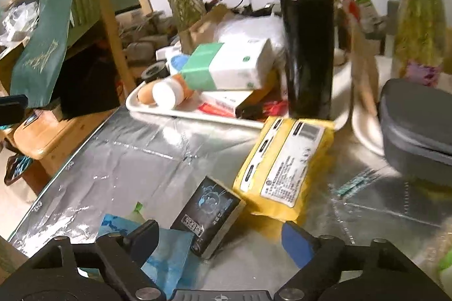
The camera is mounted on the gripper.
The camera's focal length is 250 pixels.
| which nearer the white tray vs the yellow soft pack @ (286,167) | the yellow soft pack |
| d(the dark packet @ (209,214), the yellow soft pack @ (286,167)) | 9.1 centimetres |
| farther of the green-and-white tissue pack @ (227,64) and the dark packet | the green-and-white tissue pack |
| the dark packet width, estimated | 5.2 centimetres |
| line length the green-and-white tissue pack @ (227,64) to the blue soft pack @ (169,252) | 26.2 centimetres |
